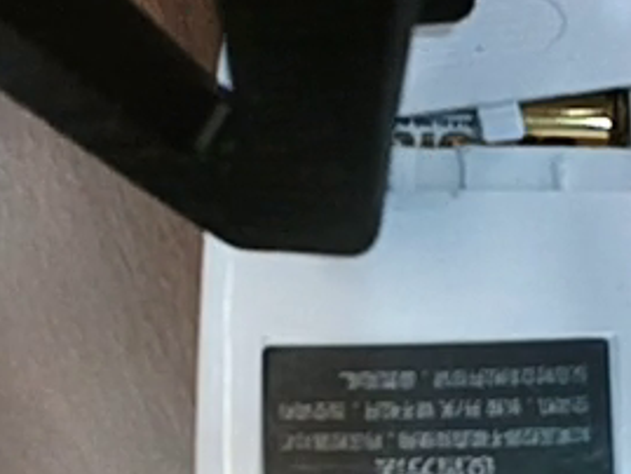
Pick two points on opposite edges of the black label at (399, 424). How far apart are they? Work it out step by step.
Actual size ≈ 3.7 cm
Edges: (263, 428), (610, 418)
Size in the image = √((610 − 263)² + (428 − 418)²) = 347 px
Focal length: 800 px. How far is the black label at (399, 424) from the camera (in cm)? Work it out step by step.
Depth = focal length × actual size ÷ size in the image = 800 × 3.7 ÷ 347 = 8.5 cm
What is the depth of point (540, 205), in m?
0.087
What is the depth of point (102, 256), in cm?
10.2
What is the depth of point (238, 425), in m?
0.082
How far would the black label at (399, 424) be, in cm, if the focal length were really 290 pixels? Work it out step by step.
Depth = focal length × actual size ÷ size in the image = 290 × 3.7 ÷ 347 = 3.1 cm
